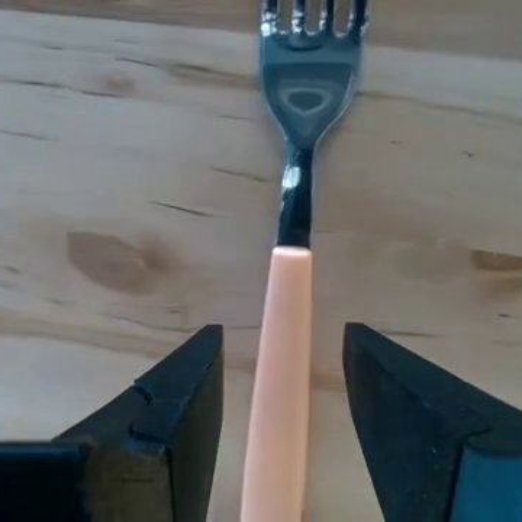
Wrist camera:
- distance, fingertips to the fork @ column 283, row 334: 2.5 centimetres
